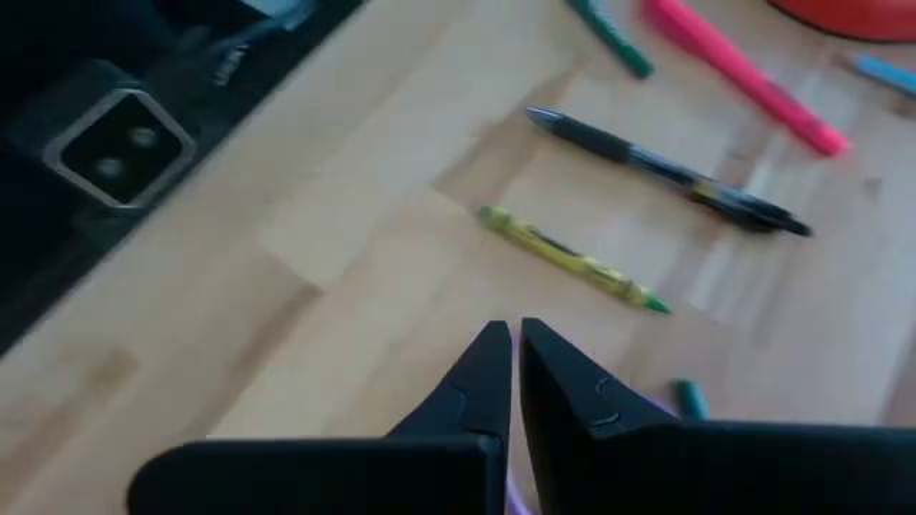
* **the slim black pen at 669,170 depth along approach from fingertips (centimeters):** 12
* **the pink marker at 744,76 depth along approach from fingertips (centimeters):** 16
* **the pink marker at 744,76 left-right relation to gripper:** right
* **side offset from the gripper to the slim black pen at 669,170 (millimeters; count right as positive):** +85
